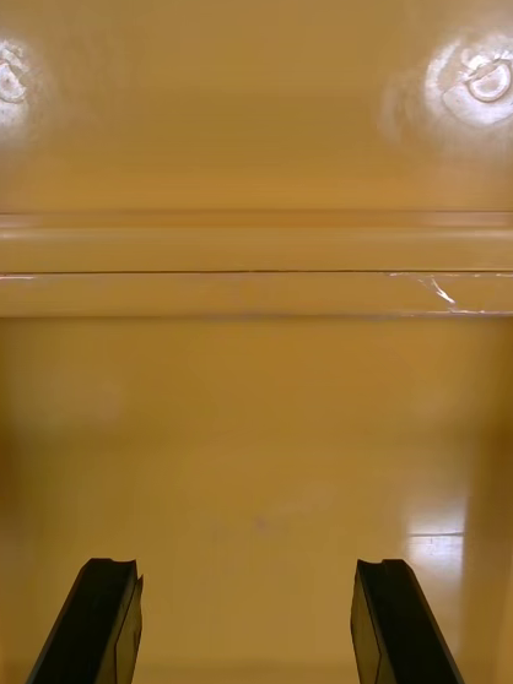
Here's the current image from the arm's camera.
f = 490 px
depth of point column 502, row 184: 8.7 inches
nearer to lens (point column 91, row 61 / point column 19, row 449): point column 91, row 61
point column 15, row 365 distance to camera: 9.4 inches
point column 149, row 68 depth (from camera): 8.0 inches
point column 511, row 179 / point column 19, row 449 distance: 10.8 inches
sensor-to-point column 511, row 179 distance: 8.7 inches
